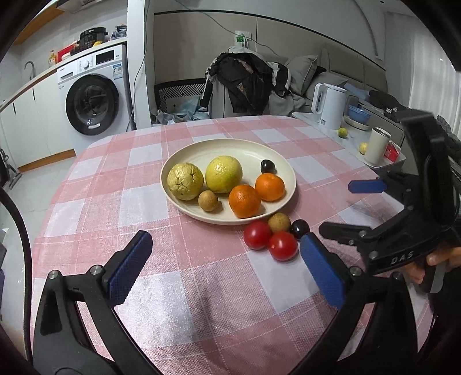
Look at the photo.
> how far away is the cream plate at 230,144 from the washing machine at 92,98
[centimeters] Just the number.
145.1
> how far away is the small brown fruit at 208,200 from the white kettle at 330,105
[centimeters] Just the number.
83.9
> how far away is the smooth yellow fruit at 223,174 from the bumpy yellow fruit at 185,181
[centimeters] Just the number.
4.8
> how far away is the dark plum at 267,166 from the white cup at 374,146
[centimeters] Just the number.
52.6
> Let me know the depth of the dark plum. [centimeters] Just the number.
27.4
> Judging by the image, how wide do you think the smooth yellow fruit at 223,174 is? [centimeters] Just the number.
4.8
